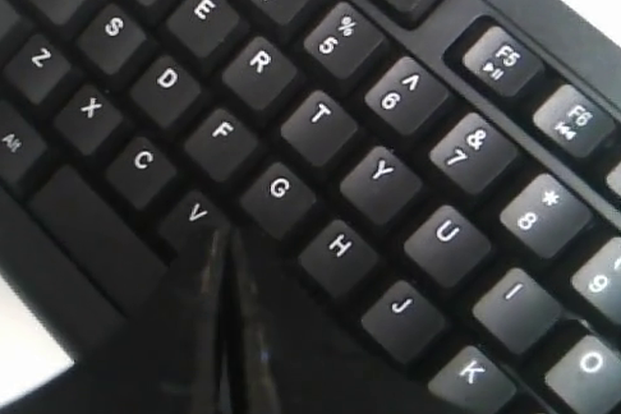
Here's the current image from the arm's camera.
fingertip approach distance the keyboard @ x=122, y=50:
0.055 m
the keyboard side-to-side offset from the fingertips:
0.026 m to the left
gripper-frame vertical shift to the keyboard:
0.037 m up
